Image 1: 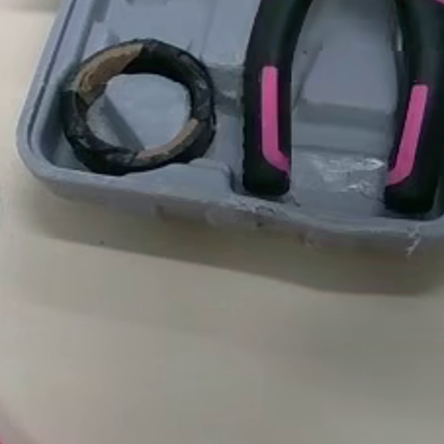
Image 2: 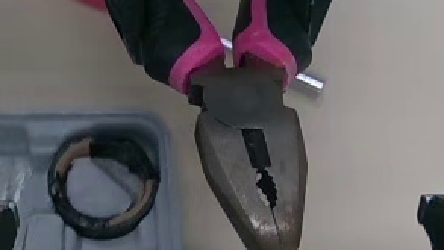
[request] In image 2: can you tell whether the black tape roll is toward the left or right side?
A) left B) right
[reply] A
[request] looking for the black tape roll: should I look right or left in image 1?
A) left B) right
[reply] A
